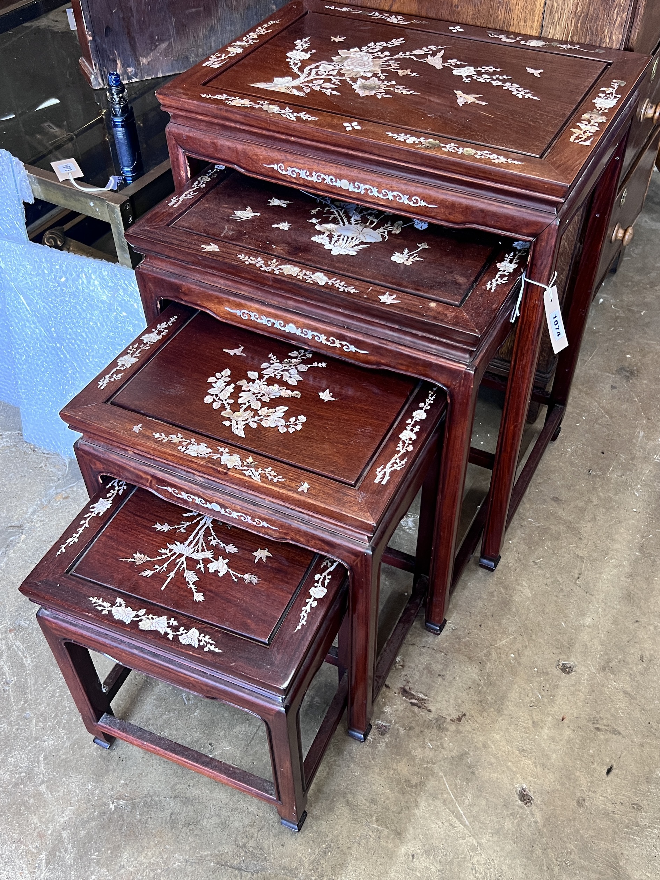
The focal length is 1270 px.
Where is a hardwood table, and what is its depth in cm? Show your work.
Location: (339, 288)
Endpoints: (149, 214), (497, 347)
Size in pixels = √((497 - 149)² + (347 - 214)²) = 373 px
Real size ≈ 47.5 cm
Depth = focal length × real size / size in pixels = 1270 × 47.5 / 373 = 161.7 cm
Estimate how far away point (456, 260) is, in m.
1.628
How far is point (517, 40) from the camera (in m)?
1.806
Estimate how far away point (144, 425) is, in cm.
155.9
